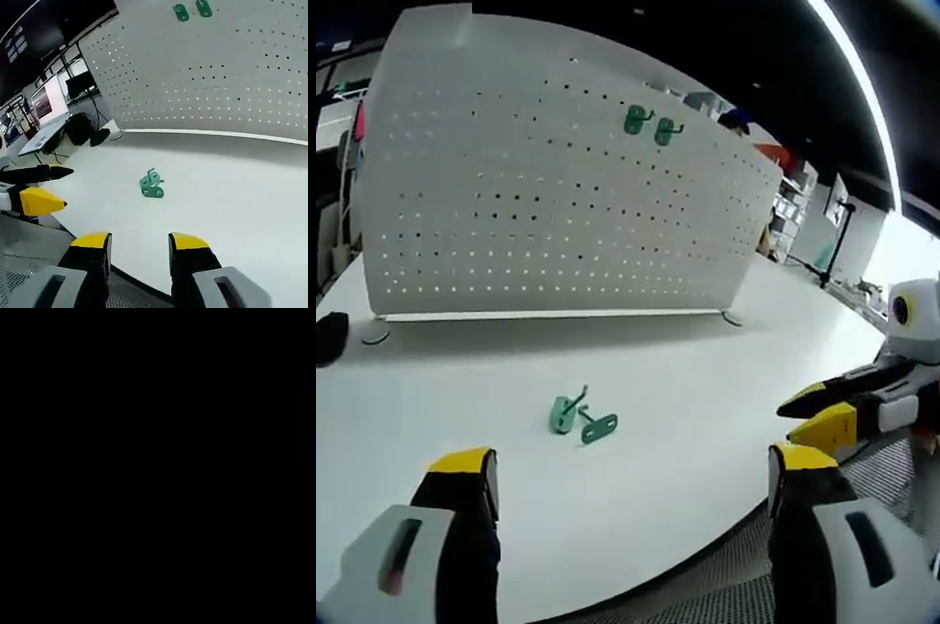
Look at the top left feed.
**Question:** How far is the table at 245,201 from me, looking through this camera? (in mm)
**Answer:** Estimated at 219 mm.

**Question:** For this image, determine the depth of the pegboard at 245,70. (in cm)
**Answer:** Around 24.5 cm.

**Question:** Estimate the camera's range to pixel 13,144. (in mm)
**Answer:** It's roughly 2701 mm from the lens.

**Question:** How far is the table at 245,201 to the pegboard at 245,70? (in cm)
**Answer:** I'd say 25.6 cm.

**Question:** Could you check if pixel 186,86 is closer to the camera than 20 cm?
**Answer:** no

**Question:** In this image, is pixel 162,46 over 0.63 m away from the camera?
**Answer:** no

